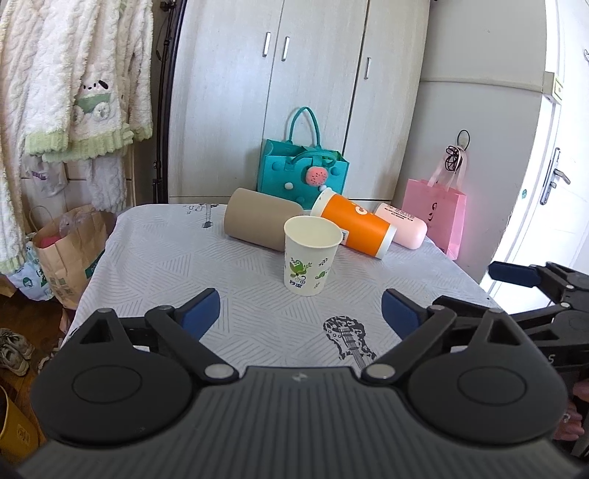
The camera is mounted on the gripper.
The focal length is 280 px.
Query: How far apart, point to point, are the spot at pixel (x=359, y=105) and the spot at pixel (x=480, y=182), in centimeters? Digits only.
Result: 57.8
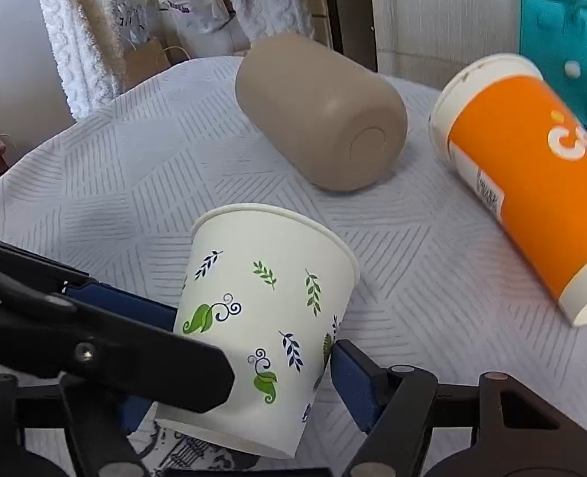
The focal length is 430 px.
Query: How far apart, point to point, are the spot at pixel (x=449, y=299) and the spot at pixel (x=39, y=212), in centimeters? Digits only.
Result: 29.7
